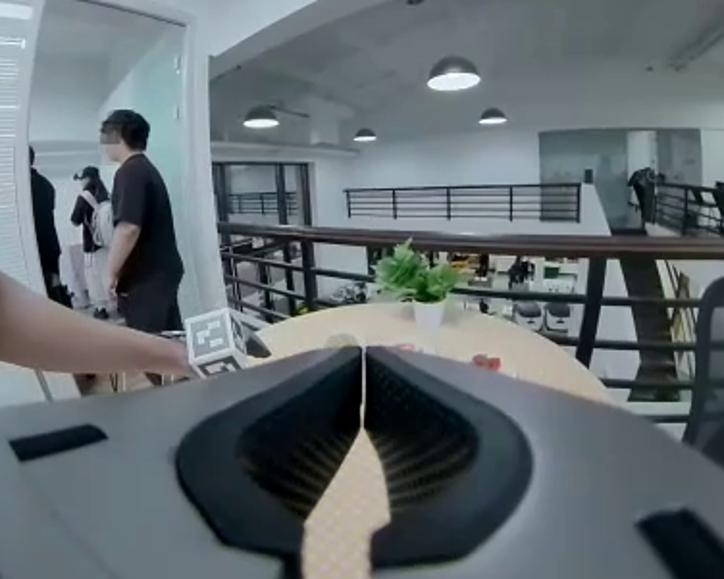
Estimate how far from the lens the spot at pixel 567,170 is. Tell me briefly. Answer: The camera is separated from the spot at pixel 567,170 by 4.96 m.
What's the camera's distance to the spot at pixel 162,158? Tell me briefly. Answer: The spot at pixel 162,158 appears at a camera distance of 1.63 m.
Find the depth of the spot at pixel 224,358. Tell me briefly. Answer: From where the picture was taken, the spot at pixel 224,358 is about 0.37 m away.
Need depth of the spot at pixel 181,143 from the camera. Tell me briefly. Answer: The estimated depth of the spot at pixel 181,143 from the camera is 1.47 m.
